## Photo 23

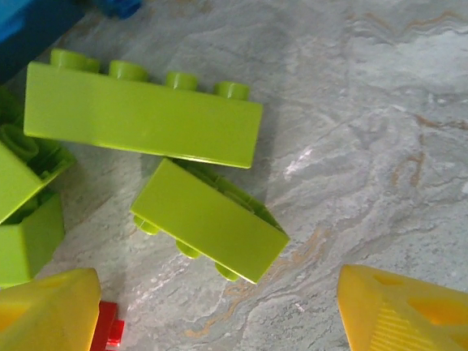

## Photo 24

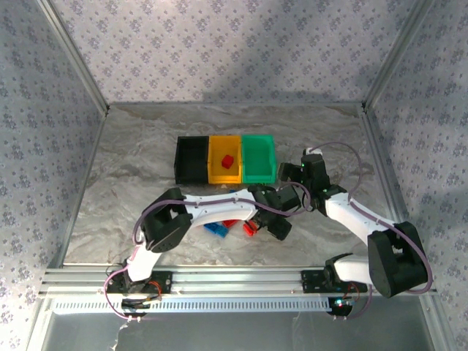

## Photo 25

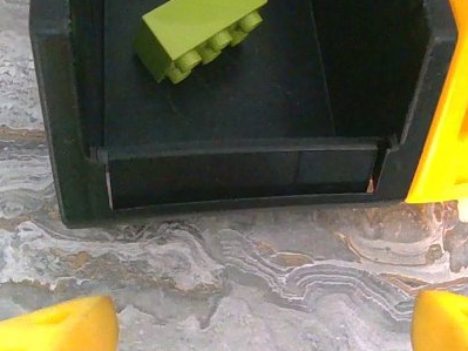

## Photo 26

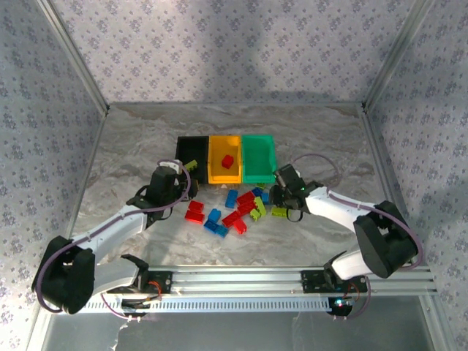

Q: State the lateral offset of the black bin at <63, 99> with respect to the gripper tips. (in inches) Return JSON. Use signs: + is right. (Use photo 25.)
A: {"right_in": -2.0}
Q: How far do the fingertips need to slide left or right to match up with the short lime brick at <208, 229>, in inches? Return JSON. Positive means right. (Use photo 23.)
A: {"right_in": -0.1}
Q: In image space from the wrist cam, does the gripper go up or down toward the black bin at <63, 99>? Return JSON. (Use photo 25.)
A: {"answer": "up"}
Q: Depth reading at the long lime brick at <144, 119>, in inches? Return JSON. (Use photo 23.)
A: {"answer_in": 3.5}
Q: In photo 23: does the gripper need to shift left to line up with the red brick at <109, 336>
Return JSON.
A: {"answer": true}
